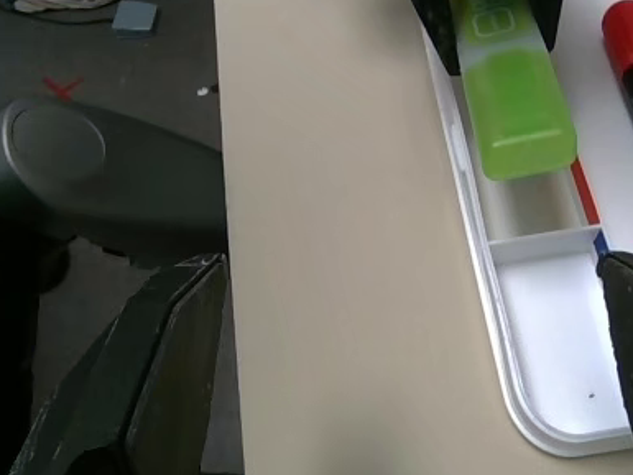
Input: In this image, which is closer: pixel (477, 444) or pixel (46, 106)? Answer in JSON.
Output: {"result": "pixel (477, 444)"}
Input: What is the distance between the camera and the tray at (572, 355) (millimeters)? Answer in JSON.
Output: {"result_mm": 186}
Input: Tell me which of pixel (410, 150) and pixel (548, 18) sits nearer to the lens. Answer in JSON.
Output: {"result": "pixel (548, 18)"}
